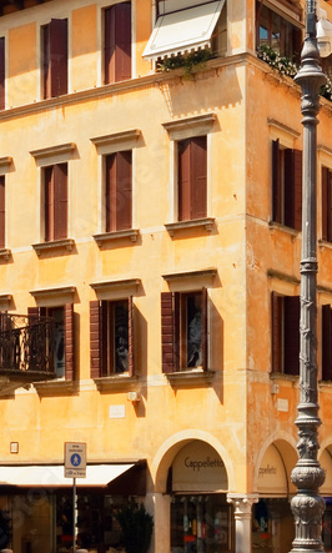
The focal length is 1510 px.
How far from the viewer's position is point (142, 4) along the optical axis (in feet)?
106

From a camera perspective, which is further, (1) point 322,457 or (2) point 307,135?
(1) point 322,457

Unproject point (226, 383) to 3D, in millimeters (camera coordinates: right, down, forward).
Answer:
(1216, 2146, 30428)

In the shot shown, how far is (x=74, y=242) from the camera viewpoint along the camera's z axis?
3342 cm

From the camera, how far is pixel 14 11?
35101 millimetres

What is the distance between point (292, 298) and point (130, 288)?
345cm

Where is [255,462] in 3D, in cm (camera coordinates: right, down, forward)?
(178, 370, 3034)

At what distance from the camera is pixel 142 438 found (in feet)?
104

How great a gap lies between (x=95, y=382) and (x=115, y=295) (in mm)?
1918

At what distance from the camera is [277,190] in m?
31.8

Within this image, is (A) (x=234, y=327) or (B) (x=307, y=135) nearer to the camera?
(B) (x=307, y=135)

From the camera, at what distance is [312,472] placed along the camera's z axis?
44.6 ft

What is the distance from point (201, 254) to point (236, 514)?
5277 millimetres

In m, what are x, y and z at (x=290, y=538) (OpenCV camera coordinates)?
(2.76, 5.81, 33.90)

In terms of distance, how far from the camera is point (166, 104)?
31903 mm

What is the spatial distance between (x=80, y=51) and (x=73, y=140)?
2.01 metres

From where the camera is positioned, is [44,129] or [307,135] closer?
[307,135]

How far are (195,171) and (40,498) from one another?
815 cm

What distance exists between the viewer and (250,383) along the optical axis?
30.2 metres

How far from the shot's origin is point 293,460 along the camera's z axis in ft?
107

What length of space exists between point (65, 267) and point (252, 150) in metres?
5.52
